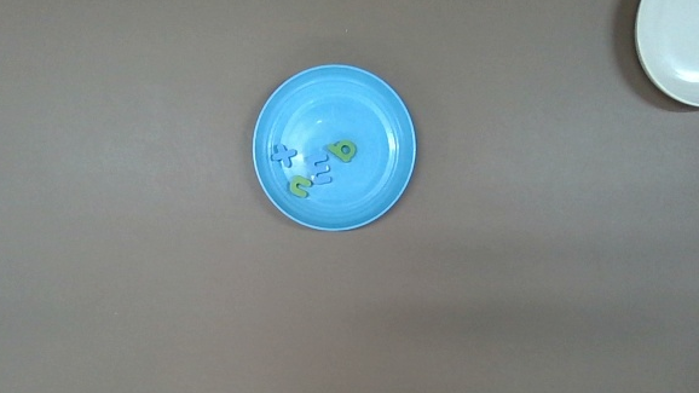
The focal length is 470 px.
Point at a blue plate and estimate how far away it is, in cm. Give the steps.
Location: (391, 102)
Edge pixels: (275, 206), (392, 89)
Span in pixels = sqrt((392 - 275)^2 + (206 - 89)^2) = 165 px
True span ≈ 20.1 cm
Distance from the camera = focal length * true span / span in pixels = 470 * 20.1 / 165 = 57.3 cm
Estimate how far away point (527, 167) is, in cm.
59.7
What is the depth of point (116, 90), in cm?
58.7
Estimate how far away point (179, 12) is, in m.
0.573
